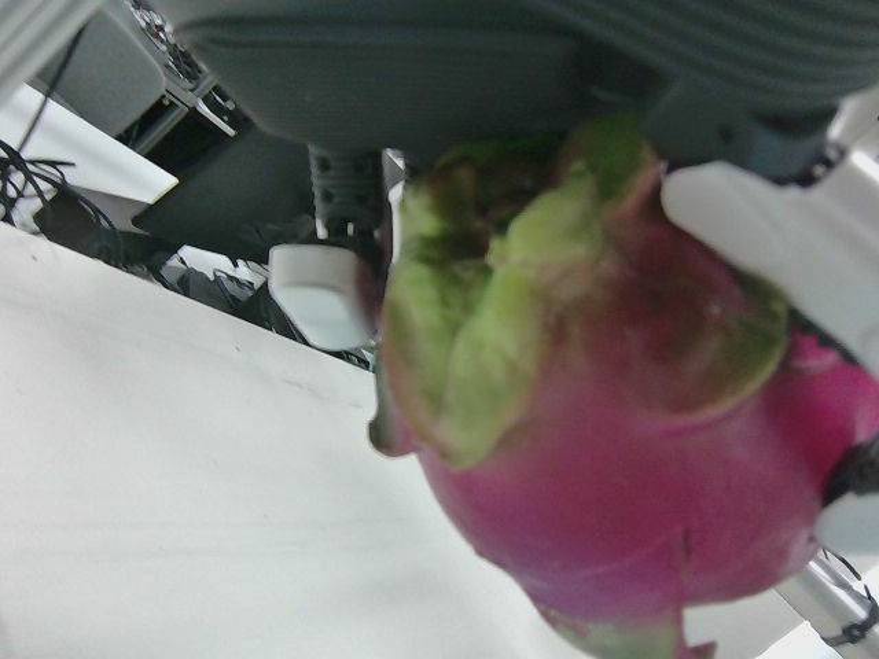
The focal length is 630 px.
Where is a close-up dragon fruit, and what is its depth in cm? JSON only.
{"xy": [614, 411], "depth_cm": 9.5}
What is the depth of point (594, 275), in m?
0.092
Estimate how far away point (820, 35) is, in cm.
6.3
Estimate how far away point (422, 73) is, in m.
0.082
